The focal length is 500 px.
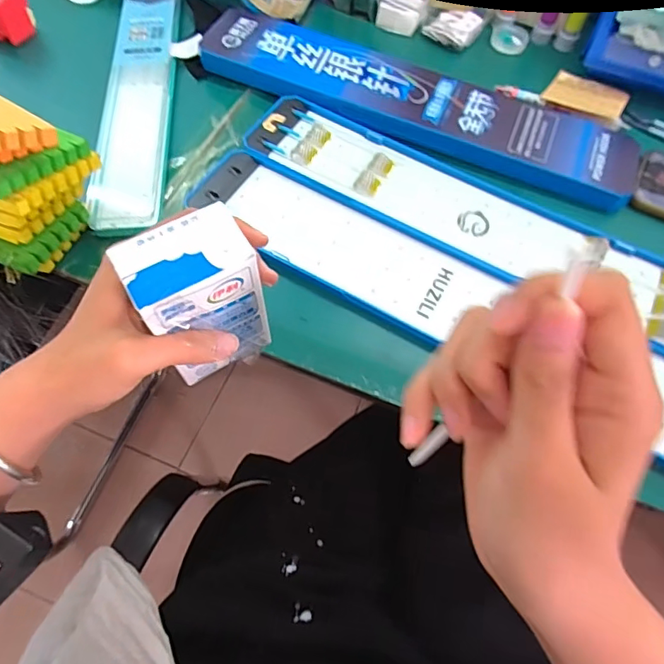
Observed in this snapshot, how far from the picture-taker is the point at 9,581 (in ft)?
0.844

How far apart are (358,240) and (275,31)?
0.286 metres

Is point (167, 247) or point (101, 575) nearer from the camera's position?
point (167, 247)

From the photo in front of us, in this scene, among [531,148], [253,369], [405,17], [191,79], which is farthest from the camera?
[253,369]

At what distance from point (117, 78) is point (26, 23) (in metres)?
0.137

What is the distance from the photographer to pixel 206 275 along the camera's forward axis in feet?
0.813

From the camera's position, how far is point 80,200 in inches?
15.74

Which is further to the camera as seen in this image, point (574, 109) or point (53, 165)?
point (574, 109)

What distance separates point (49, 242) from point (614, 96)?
0.594 metres

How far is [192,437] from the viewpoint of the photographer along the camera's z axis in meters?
1.102

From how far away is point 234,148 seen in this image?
18.65 inches

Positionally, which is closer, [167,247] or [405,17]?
[167,247]

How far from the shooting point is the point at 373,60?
528 mm

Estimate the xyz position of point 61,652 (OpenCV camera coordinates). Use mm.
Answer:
(-204, 243, 376)

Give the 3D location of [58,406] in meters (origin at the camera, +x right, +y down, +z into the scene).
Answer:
(-0.148, 0.041, 0.269)

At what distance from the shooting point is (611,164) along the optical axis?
0.479 metres

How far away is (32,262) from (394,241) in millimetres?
285

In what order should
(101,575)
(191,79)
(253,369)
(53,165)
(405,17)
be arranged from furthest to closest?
1. (253,369)
2. (405,17)
3. (191,79)
4. (101,575)
5. (53,165)

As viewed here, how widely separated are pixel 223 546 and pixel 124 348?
0.325 metres

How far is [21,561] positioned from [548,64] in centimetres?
74.4

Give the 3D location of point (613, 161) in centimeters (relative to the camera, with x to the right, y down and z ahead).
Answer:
(27.2, -16.5, 48.0)

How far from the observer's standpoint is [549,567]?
17.3cm

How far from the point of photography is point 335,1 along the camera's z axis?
61.2 centimetres
